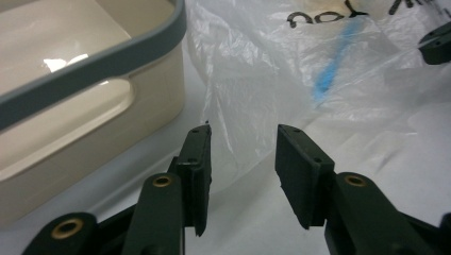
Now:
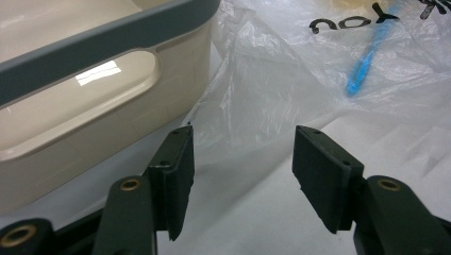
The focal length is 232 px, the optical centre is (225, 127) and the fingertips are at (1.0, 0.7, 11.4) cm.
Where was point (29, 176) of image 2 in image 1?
[19, 194]
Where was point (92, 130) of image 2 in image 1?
[74, 150]
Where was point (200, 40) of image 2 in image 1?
[170, 64]
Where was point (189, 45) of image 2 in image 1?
[160, 69]
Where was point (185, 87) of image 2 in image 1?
[161, 104]
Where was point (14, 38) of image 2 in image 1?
out of view
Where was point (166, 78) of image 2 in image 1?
[141, 98]
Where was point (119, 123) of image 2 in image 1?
[100, 142]
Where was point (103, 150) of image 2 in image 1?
[87, 166]
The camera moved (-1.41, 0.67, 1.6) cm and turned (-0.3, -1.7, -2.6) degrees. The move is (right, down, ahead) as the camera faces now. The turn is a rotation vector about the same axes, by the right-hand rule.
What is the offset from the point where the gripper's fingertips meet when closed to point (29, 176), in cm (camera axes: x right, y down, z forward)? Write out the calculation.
Same point in image 1: (19, 194)
Lens distortion: small
With the camera's turn undone = (19, 194) rotated by (0.3, 1.7, 2.6) degrees = (29, 182)
Disparity in y = 182 - 176 = 6 px, too small to triangulate
Depth ≈ 12.0 cm
Right of the camera ≈ -10.3 cm
Down from the camera ≈ 2.6 cm
Offset = (right, down, depth) - fingertips = (-10.3, 2.6, 12.0) - (1.0, 0.7, 11.4) = (-11.3, 1.9, 0.6) cm
If I closed now, would that point be between the fingertips? no
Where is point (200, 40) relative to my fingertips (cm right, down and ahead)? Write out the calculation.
Same point in image 1: (170, 64)
Lens distortion: small
With the camera's turn undone = (170, 64) rotated by (0.3, 1.7, 2.6) degrees = (180, 61)
Disparity in y = 61 - 40 = 21 px
Pixels from centre = 61 - 127 = -66 px
Depth = (focal length × move down - pixels from centre × move ahead) / disparity = (232 × 0.67 - (-66) × 1.6) / 21 = (155.44 - (-105.6)) / 21 = 261.04 / 21 = 12.4 cm
Right of the camera = (x - centre x) × depth / focal length = (200 - 225) × 12.4 / 232 = -1.3 cm
Down from the camera = (y - centre y) × depth / focal length = (40 - 127) × 12.4 / 232 = -4.6 cm
Offset = (right, down, depth) - fingertips = (-1.3, -4.6, 12.4) - (1.0, 0.7, 11.4) = (-2.3, -5.3, 1.0) cm
If I closed now, would that point be between the fingertips? no
